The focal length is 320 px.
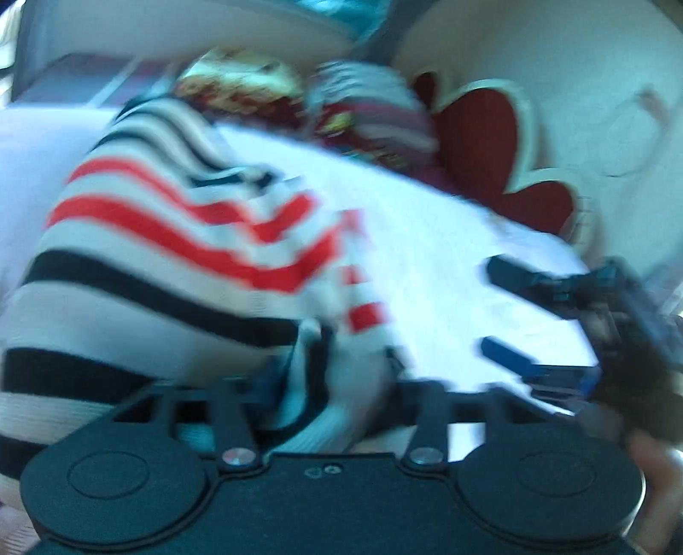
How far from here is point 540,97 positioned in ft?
3.368

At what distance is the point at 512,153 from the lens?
3.707 ft

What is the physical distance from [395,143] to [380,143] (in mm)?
66

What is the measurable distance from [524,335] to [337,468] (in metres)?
0.403

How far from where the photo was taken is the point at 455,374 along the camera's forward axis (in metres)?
0.262

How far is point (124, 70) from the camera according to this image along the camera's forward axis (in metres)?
0.932

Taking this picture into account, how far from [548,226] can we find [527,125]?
1.510 ft

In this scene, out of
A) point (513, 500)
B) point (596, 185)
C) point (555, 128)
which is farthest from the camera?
point (555, 128)

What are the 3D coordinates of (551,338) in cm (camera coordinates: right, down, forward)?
(34.1, 7.6, 41.1)

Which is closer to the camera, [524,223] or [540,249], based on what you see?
[540,249]

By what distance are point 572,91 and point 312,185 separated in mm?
1398

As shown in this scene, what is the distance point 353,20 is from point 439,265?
6.541 feet

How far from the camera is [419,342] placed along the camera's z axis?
27.0 cm

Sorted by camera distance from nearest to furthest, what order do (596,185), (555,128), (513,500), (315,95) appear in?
(513,500) → (596,185) → (555,128) → (315,95)

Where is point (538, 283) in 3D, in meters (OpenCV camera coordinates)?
(0.101, -0.003, 0.134)

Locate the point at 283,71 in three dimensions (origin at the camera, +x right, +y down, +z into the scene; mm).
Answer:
(-225, -974, 1160)

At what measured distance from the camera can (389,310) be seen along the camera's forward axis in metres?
0.278

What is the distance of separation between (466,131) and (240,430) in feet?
5.407

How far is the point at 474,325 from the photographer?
32.6 cm

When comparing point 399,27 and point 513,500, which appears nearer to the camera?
point 513,500

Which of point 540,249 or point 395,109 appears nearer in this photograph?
point 540,249

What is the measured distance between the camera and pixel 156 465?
0.053 m

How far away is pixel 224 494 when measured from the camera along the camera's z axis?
0.166ft
